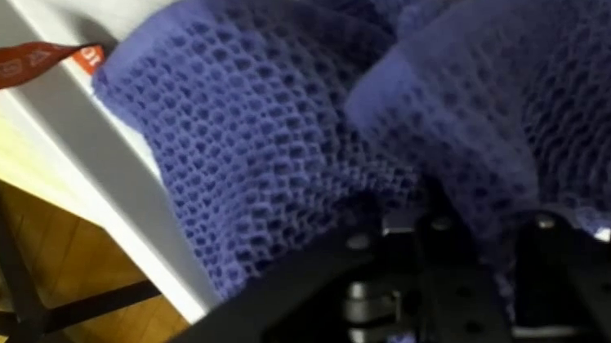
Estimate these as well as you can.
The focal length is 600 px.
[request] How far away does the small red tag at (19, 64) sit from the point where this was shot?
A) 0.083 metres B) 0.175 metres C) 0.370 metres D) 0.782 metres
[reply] B)
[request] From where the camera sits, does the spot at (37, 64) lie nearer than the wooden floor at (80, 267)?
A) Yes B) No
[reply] A)
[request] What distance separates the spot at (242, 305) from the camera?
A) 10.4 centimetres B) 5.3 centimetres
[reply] A)
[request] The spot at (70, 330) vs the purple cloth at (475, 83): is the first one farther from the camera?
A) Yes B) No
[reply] A)
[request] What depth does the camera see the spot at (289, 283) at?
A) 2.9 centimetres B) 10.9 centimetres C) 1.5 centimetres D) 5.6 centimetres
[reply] B)
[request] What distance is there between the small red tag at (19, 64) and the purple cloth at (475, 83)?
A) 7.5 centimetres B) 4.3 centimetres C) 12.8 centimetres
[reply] C)
